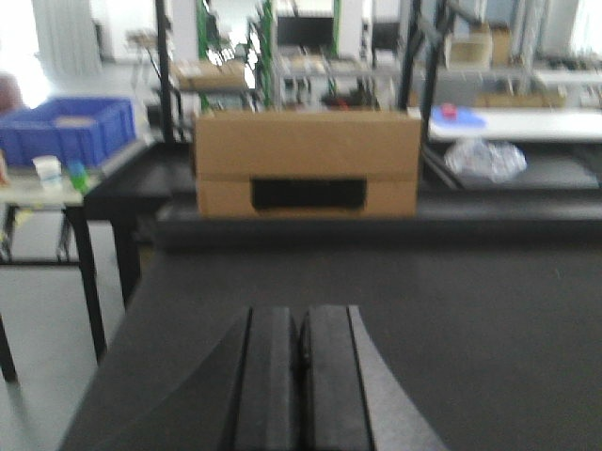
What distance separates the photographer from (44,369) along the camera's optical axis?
164.0cm

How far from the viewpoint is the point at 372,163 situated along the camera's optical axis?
37.44 inches

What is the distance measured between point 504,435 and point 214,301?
481 mm

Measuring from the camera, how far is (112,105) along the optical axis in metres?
1.736

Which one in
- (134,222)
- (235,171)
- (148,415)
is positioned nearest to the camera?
(148,415)

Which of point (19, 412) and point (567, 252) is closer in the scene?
point (567, 252)

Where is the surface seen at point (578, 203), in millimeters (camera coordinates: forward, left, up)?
(1188, -726, 4)

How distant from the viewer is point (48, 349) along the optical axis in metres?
1.730

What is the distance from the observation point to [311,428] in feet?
0.227

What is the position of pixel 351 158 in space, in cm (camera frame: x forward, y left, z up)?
(94.5, -12.3, 9.5)

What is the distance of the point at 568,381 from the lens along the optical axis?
0.665 m

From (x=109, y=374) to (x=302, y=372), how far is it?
0.672 meters

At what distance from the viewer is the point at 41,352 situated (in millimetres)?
1714

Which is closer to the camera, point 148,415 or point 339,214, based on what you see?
point 148,415

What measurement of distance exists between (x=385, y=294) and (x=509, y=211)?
1.568ft

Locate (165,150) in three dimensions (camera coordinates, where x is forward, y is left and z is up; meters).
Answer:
(1.828, 0.492, 0.213)

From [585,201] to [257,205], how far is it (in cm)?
85.6

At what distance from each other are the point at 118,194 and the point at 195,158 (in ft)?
1.453

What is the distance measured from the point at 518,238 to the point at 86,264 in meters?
1.184

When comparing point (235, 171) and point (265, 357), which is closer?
point (265, 357)

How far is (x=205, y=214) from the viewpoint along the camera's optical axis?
963 mm

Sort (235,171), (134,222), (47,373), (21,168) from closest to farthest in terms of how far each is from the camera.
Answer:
(235,171) → (134,222) → (21,168) → (47,373)

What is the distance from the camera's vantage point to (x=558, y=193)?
122.1 cm
